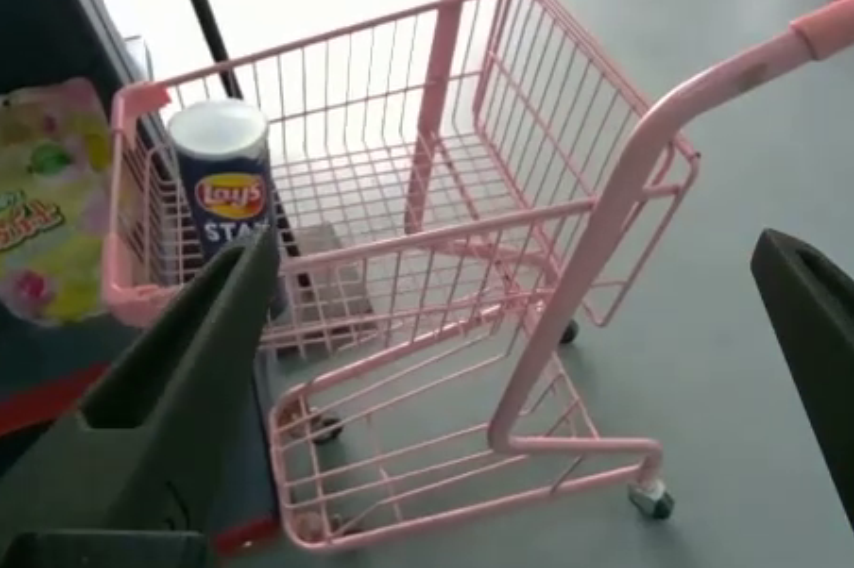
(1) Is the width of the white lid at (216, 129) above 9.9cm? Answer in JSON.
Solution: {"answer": false}
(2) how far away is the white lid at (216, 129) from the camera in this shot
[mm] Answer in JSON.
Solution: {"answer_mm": 437}
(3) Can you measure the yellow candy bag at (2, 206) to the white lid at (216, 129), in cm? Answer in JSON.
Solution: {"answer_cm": 32.7}
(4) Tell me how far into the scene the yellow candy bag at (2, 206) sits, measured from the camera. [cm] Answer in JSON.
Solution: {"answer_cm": 60.6}
